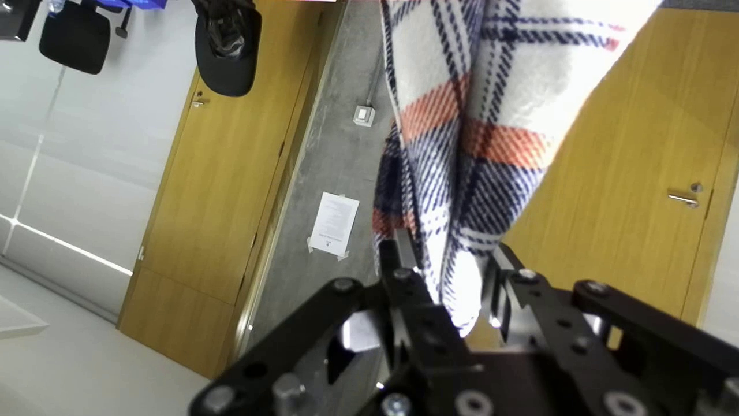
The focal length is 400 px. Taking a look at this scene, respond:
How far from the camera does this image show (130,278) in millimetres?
3119

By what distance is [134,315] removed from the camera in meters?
2.973

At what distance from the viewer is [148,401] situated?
2275 mm

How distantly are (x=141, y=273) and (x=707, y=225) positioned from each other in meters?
3.544

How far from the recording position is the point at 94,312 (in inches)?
125.52

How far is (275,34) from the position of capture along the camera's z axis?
2871 millimetres

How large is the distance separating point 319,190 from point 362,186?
239 mm

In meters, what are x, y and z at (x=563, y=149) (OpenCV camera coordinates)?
(1.078, -0.313, 2.127)

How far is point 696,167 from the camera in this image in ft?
6.370

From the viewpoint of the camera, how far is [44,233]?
11.378 ft

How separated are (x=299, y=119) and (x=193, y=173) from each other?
0.937m

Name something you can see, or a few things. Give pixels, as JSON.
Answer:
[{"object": "shirt", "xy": [502, 133]}]

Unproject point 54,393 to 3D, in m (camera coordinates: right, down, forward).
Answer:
(-1.617, 0.975, 2.070)

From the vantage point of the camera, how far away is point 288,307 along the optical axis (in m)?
2.063

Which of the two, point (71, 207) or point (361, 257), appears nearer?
point (361, 257)

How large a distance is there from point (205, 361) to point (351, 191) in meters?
1.709

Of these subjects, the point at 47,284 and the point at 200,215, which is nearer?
the point at 200,215

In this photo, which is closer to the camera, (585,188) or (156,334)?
(585,188)
